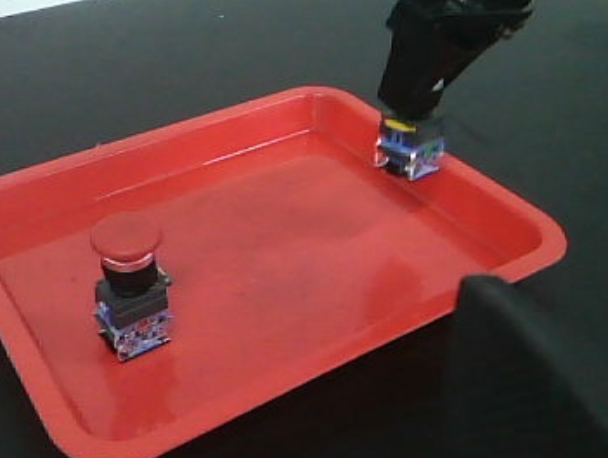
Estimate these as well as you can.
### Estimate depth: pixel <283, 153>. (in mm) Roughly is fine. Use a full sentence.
Pixel <283, 153> lies at roughly 669mm from the camera.

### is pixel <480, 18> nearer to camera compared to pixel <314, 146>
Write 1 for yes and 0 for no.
1

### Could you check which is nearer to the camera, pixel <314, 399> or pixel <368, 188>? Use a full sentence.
Measured from the camera, the closer of pixel <314, 399> and pixel <368, 188> is pixel <314, 399>.

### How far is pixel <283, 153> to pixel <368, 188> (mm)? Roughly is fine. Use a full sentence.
The actual distance between pixel <283, 153> and pixel <368, 188> is close to 77mm.

